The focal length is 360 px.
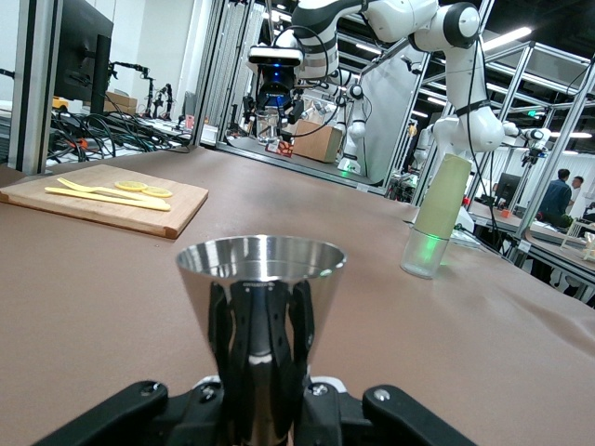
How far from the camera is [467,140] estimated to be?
102.5 centimetres

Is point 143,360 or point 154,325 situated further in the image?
point 154,325

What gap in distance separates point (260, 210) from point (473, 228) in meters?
0.742

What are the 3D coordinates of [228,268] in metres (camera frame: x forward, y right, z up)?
(0.139, -0.028, -0.016)

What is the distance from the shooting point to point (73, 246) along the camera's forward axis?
1.375 ft

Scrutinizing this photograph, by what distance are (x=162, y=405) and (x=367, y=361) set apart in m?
0.287

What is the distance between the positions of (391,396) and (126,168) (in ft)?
3.061

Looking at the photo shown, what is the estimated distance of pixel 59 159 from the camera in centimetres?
79.1

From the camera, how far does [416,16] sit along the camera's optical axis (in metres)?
0.817

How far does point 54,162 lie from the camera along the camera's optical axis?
764 millimetres

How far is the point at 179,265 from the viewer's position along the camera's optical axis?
0.354ft

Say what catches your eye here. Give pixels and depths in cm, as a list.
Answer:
- small steel jigger (261, 316): 9.3 cm

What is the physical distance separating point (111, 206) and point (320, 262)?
49.7 cm

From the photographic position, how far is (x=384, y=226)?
1.104 metres

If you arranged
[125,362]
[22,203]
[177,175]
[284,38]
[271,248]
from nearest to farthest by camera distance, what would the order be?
[271,248], [125,362], [22,203], [284,38], [177,175]

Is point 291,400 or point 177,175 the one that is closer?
point 291,400

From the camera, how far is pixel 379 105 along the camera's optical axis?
2.972 m

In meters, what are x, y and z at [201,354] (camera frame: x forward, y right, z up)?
(0.300, -0.083, -0.107)
